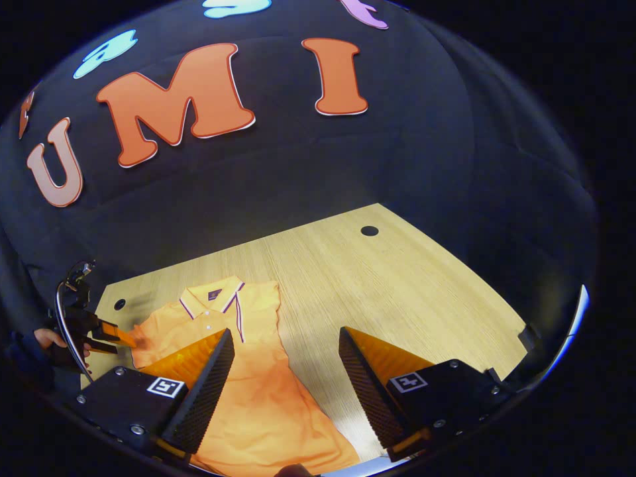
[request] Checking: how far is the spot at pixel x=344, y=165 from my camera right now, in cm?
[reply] 58.1 cm.
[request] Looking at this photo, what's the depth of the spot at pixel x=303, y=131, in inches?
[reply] 18.5 in.
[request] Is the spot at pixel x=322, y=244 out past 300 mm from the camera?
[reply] Yes.
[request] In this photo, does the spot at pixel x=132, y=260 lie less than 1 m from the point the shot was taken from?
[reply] Yes.
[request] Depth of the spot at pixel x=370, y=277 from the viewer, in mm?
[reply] 431 mm.
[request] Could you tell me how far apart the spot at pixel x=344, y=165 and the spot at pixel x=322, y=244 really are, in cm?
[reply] 26.3 cm.
